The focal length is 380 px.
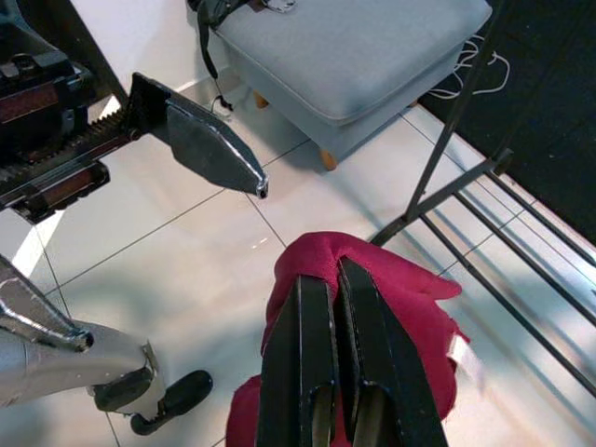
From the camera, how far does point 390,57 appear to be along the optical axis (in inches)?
30.19

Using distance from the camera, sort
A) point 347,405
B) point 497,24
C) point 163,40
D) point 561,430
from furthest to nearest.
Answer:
point 163,40
point 561,430
point 497,24
point 347,405

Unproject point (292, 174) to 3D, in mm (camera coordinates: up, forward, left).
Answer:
(119, 1048, 15)

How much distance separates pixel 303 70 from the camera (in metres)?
0.781

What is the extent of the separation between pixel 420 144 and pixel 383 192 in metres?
0.198

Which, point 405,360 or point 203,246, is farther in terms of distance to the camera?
point 203,246

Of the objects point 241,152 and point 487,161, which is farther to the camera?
point 487,161

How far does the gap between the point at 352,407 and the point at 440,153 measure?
1.995 ft

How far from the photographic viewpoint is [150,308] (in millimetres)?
884

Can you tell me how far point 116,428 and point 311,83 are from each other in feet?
2.697

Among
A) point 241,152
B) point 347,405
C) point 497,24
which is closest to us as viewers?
point 347,405

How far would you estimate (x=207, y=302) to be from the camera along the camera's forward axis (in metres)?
0.889

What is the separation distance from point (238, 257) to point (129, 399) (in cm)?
43.3

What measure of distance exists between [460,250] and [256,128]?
0.670 meters

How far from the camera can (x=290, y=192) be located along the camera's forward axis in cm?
102.2

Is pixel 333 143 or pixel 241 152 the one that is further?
pixel 333 143

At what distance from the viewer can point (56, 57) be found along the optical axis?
0.133m

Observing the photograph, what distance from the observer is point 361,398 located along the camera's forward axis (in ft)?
0.218

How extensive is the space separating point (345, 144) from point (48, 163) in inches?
30.50

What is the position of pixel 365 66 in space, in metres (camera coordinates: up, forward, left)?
(0.306, 0.760, -0.137)

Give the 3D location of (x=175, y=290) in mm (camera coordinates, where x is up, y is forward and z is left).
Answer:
(-178, 905, 299)

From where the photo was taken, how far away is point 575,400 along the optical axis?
0.760 m

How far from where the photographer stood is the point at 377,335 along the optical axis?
0.074 metres
